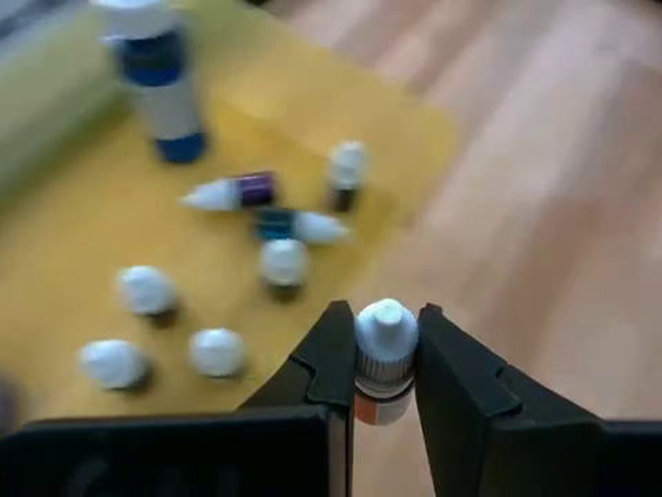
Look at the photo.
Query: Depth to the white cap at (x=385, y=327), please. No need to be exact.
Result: 9cm from the camera.
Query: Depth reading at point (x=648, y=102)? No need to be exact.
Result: The depth is 31cm.
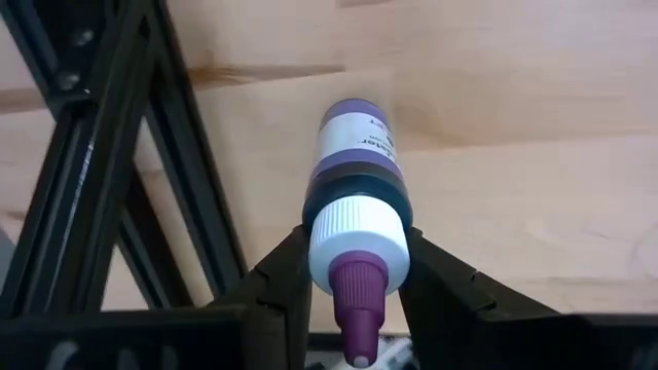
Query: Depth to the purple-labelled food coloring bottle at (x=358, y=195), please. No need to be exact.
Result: 9cm from the camera.
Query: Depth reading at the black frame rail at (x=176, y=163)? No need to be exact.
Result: The depth is 18cm.
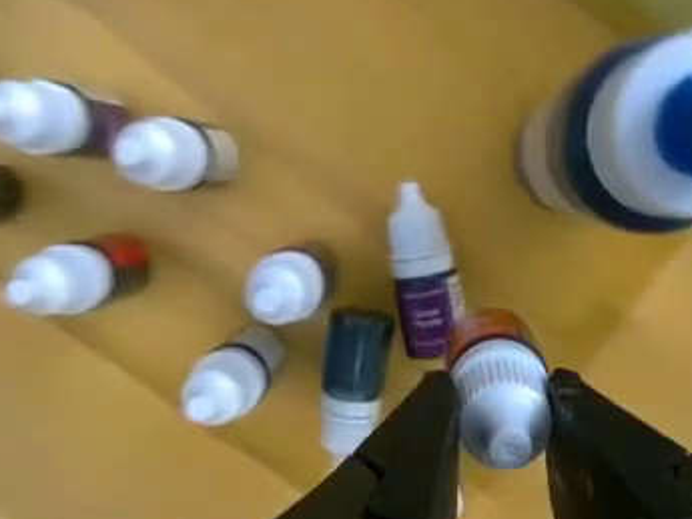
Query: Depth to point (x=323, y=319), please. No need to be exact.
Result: 20cm from the camera.
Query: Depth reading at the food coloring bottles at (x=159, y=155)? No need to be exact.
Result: The depth is 16cm.
